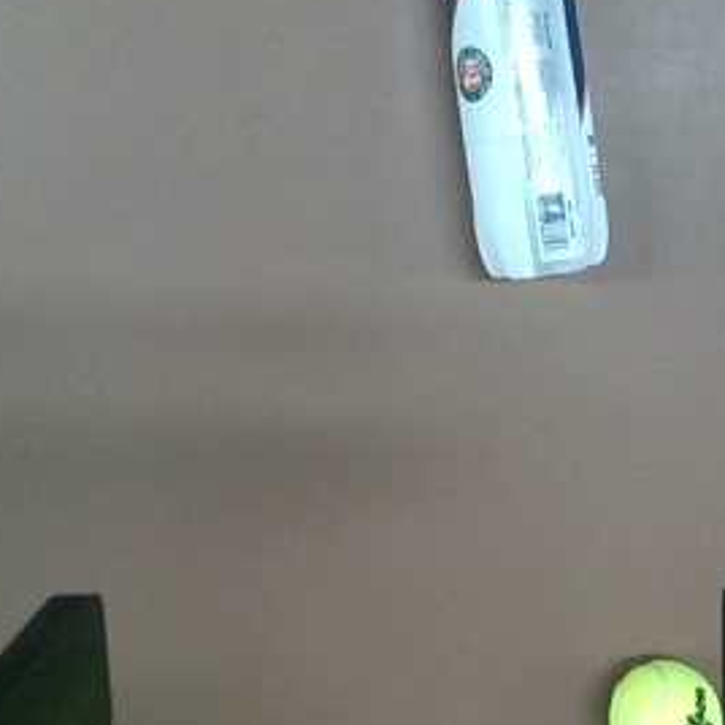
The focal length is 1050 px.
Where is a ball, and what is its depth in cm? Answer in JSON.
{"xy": [669, 723], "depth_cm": 60.1}
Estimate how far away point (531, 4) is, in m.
0.561
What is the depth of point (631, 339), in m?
0.645
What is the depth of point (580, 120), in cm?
57.6
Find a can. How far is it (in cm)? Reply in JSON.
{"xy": [518, 66], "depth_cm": 56.3}
